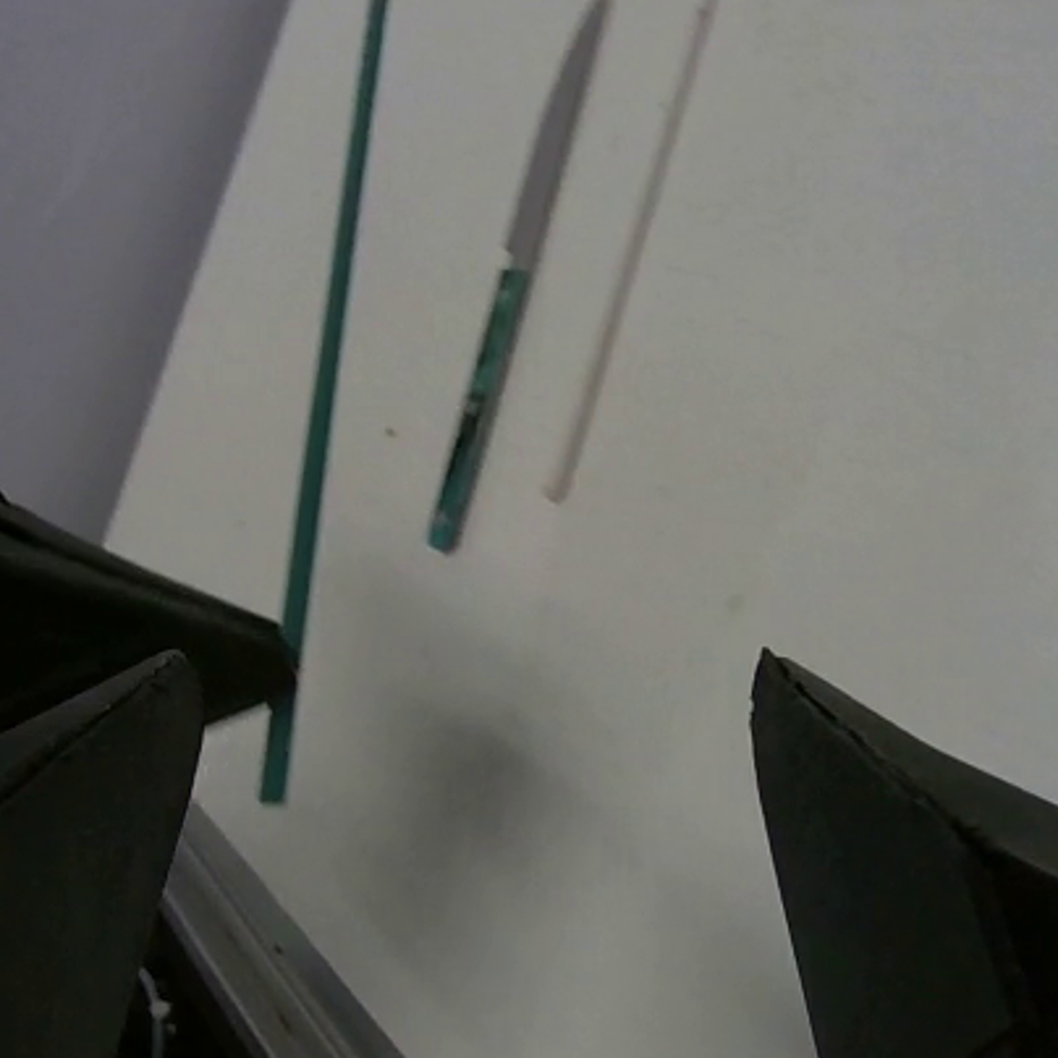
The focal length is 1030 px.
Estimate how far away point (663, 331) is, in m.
0.35
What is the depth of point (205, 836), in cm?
49.9
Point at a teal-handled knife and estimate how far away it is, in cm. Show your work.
Location: (551, 147)
Edges: (439, 548), (592, 0)
Size in pixels = sqrt((592 - 439)**2 + (548 - 0)**2) = 569 px
Actual size ~ 23.0 cm
Depth = focal length * actual size / size in pixels = 1030 * 23.0 / 569 = 41.6 cm
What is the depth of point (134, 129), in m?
0.62
